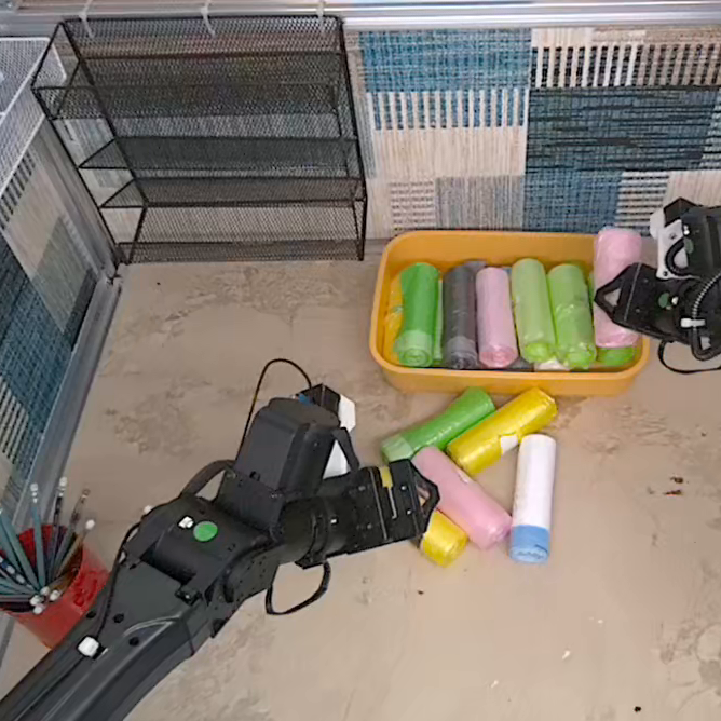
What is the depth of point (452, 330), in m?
1.04
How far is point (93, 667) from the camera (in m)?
0.47
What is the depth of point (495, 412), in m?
1.00
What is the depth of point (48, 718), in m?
0.45
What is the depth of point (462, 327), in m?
1.04
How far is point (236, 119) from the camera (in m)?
1.10
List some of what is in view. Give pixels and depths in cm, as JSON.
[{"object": "grey roll", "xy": [461, 280], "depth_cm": 107.9}, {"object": "dark green roll", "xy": [420, 282], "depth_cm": 108.7}, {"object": "pink roll", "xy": [497, 328], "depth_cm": 103.7}, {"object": "large yellow bag roll", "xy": [392, 288], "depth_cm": 111.3}, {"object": "black mesh shelf rack", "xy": [195, 136], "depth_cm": 111.6}, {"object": "white roll blue end", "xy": [530, 545], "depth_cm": 89.6}]
